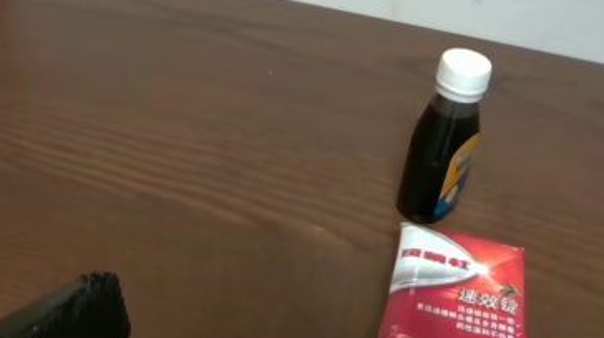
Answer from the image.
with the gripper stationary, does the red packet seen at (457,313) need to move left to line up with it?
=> Yes.
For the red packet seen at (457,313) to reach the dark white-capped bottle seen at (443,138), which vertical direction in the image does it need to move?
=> Up.
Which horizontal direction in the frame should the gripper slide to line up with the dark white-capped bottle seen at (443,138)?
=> Right.
